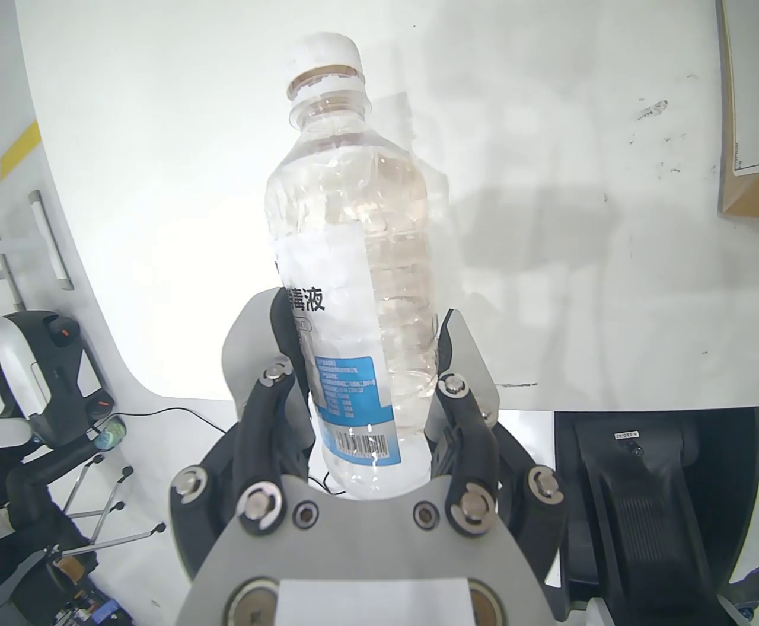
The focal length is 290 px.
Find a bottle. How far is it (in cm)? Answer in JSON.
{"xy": [346, 198], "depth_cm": 8.8}
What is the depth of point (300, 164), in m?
0.09
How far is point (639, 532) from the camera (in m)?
0.42
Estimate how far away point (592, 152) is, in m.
0.12
